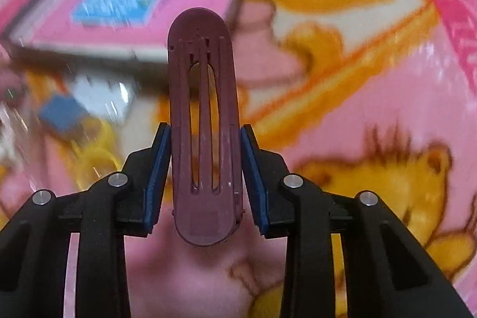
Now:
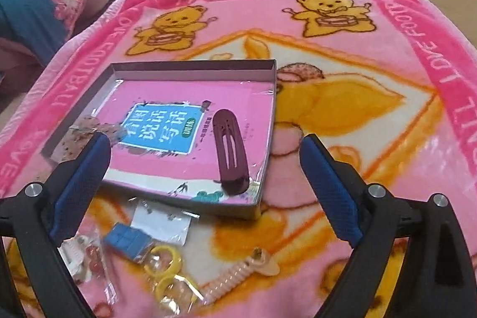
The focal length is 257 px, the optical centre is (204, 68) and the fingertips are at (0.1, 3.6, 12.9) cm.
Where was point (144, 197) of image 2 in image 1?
[89, 69]
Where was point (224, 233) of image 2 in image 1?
[168, 108]
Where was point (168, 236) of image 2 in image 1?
[107, 110]
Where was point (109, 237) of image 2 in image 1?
[43, 112]
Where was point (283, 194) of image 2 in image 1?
[247, 67]
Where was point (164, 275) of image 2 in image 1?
[90, 156]
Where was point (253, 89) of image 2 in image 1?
out of view
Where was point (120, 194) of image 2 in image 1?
[64, 67]
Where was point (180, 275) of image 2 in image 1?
[109, 155]
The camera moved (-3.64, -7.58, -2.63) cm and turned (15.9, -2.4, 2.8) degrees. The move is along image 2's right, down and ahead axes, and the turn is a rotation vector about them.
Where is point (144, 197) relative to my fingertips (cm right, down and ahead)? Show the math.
Match in image 1: (89, 69)
Lens distortion: too large to triangulate
Depth ≈ 24.4 cm
Right of the camera ≈ -6.3 cm
Down from the camera ≈ 13.8 cm
From the fingertips = (right, down, depth) − fingertips = (-6.3, 13.8, 24.4) − (0.1, 3.6, 12.9) = (-6.4, 10.2, 11.5) cm
Would the fingertips close on that exact spot? no
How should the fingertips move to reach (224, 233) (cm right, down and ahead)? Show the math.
Match in image 1: (168, 108)
Lens distortion: too large to triangulate
Depth ≈ 21.6 cm
Right of the camera ≈ 2.0 cm
Down from the camera ≈ 16.4 cm
From the fingertips = (right, down, depth) − fingertips = (2.0, 16.4, 21.6) − (0.1, 3.6, 12.9) = (1.9, 12.8, 8.7) cm
Would the fingertips close on that exact spot? no
